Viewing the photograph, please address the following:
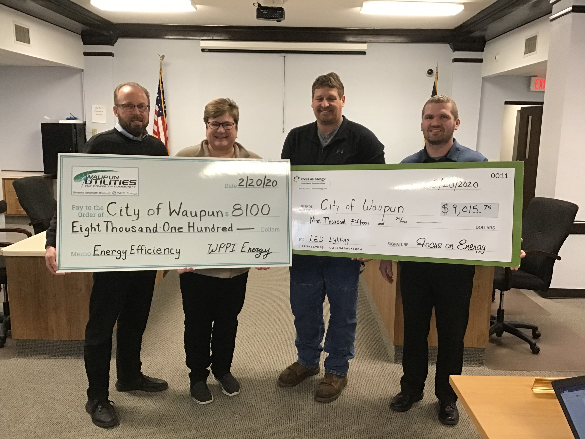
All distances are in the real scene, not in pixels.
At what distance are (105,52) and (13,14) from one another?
1.44m

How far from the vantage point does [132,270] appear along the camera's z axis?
189cm

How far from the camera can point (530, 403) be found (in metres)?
1.10

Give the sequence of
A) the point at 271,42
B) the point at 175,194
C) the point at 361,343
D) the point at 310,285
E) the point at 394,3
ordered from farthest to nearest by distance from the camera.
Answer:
the point at 271,42 > the point at 394,3 > the point at 361,343 > the point at 310,285 > the point at 175,194

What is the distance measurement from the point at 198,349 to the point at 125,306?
451 millimetres

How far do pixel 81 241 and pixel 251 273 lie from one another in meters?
3.11

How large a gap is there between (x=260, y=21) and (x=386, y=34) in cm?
184

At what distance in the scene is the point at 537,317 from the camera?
11.8ft

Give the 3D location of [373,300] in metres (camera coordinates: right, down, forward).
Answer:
(0.73, 0.73, 3.75)

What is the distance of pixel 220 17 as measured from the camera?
5.46m

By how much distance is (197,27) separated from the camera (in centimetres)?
596

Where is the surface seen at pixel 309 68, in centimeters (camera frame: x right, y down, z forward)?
(26, -227, 621)

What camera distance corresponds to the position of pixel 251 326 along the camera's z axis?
3.32 metres

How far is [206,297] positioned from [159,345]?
1129mm

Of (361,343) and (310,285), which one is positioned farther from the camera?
(361,343)

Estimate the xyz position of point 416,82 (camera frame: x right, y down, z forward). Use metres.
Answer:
(1.88, -2.07, 6.27)

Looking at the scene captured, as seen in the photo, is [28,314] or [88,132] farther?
[88,132]

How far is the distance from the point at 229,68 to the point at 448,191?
5175 millimetres

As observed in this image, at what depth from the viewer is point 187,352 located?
2.21 meters

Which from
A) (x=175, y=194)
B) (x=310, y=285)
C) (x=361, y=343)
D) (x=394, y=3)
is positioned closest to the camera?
(x=175, y=194)

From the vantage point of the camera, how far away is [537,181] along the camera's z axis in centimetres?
421

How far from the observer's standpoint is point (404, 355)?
2162 millimetres

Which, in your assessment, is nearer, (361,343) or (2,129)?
(361,343)
